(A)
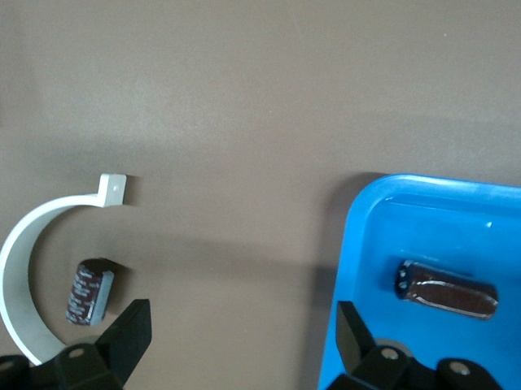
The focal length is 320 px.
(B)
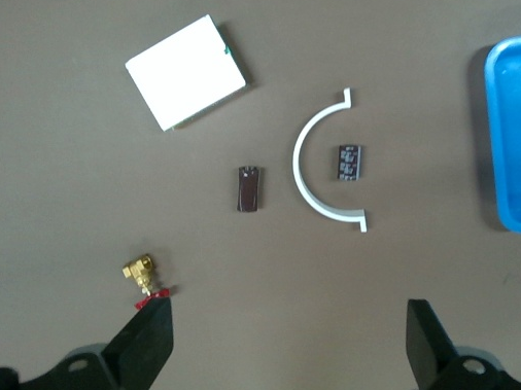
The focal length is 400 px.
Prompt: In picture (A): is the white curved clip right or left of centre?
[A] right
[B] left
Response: [B]

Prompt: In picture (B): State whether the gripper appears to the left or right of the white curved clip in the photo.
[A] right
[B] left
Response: [B]

